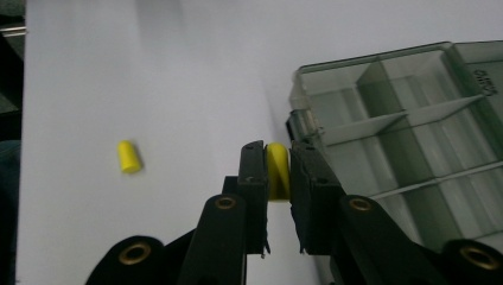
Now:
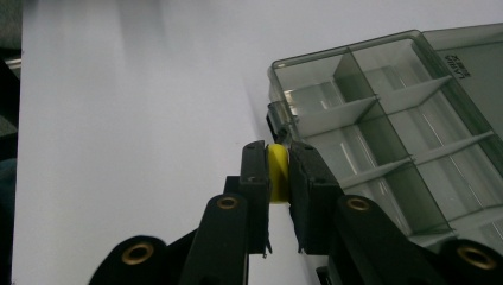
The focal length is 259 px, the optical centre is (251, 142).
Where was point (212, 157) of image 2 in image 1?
[227, 161]
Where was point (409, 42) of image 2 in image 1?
[440, 53]
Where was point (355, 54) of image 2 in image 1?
[384, 62]
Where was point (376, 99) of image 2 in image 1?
[403, 115]
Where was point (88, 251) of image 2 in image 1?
[96, 251]
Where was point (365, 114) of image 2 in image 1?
[389, 127]
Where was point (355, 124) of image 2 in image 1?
[376, 135]
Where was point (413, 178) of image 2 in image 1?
[436, 201]
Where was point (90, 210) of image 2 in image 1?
[99, 209]
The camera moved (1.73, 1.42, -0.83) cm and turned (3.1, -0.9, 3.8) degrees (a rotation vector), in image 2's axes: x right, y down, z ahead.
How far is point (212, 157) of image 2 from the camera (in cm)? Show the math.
In image 1: (227, 161)
Lens distortion: small
Without the rotation = (227, 161) rotated by (-3.1, 0.9, -3.8) degrees = (233, 177)
Parallax in x = 233 - 212 = 21 px
Pixels from centre = 233 - 251 = -18 px
Depth = (focal length · move right - pixels from centre · move ahead) / parallax = (259 · 1.73 - (-18) · (-0.83)) / 21 = (448.07 - 14.94) / 21 = 433.13 / 21 = 20.6 cm
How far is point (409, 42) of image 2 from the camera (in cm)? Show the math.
In image 1: (440, 53)
Lens distortion: small
Without the rotation = (440, 53) rotated by (-3.1, 0.9, -3.8) degrees = (437, 55)
Parallax in x = 437 - 409 = 28 px
Pixels from centre = 437 - 251 = 186 px
Depth = (focal length · move right - pixels from centre · move ahead) / parallax = (259 · 1.73 - 186 · (-0.83)) / 28 = (448.07 - (-154.38)) / 28 = 602.45 / 28 = 21.5 cm
